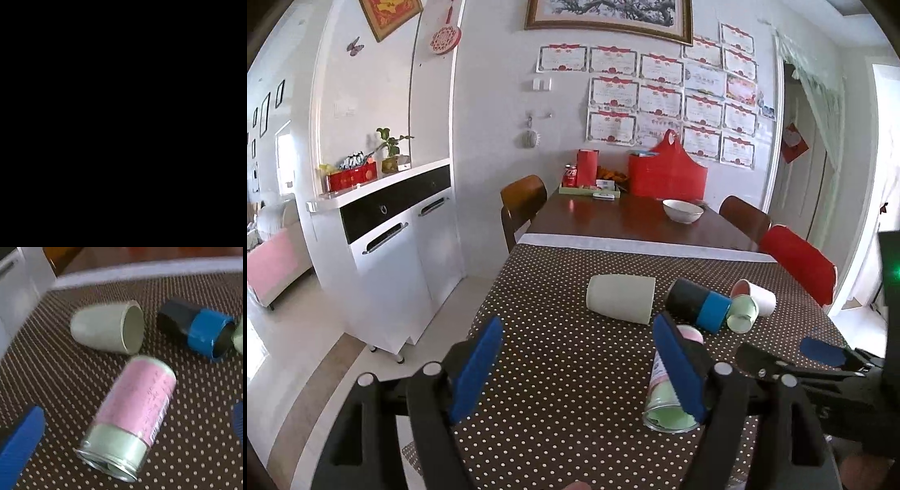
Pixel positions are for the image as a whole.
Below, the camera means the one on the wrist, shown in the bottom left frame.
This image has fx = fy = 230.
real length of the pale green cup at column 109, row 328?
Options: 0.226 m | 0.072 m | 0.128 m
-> 0.128 m
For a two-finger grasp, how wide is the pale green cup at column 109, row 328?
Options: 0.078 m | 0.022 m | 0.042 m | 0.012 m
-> 0.078 m
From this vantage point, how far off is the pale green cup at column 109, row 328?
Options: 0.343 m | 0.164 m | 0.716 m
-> 0.343 m
